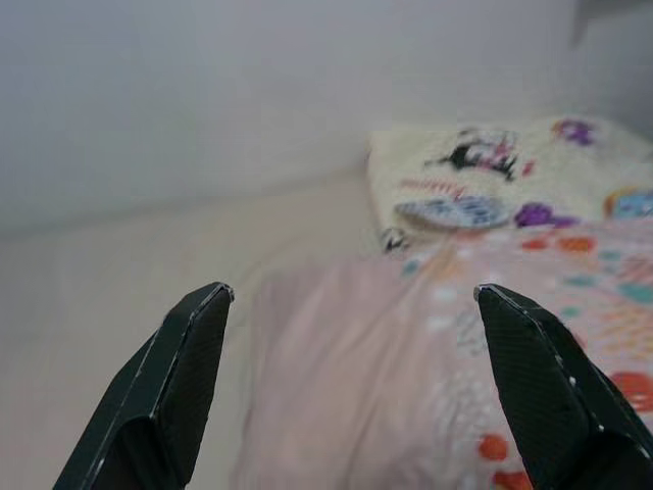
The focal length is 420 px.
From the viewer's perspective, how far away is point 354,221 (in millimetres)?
887

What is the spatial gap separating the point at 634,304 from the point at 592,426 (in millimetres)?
395

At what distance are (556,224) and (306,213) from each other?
49.3 cm

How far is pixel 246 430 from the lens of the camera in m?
0.45

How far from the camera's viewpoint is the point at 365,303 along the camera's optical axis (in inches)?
18.53

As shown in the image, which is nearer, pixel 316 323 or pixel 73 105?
pixel 316 323

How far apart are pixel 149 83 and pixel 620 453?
100.8cm

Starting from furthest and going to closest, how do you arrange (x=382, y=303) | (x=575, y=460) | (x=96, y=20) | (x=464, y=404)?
(x=96, y=20)
(x=382, y=303)
(x=464, y=404)
(x=575, y=460)

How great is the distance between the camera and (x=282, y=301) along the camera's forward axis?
55.9 cm

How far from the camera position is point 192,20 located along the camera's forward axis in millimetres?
847

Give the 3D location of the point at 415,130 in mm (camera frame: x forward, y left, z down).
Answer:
(1022, -210, -280)

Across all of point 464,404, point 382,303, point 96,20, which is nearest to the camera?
point 464,404

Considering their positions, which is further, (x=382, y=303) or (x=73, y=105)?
(x=73, y=105)

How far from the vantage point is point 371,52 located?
92.2 centimetres

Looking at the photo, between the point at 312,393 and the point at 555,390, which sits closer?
the point at 555,390

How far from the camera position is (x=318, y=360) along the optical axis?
44.6 centimetres

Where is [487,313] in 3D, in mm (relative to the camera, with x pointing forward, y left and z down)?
(111, -42, 18)

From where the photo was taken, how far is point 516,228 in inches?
29.63

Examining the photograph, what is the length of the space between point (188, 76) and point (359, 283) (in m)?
0.66

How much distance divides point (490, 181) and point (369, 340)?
1.913ft

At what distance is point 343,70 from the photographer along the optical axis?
3.067ft

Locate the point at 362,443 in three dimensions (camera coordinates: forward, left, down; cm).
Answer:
(37.1, -2.9, 17.7)

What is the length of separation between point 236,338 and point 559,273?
47.4 cm
